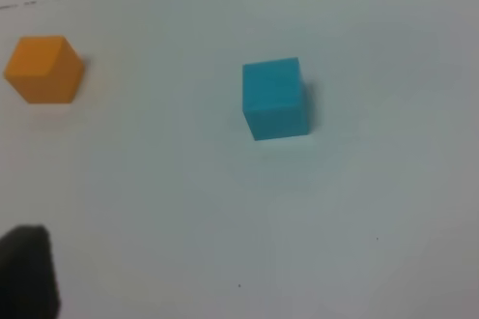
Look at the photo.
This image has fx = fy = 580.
What's the minimum gripper opening that fits around the cyan cube located at column 273, row 100, in mm? Leave out the unit. Answer: 43
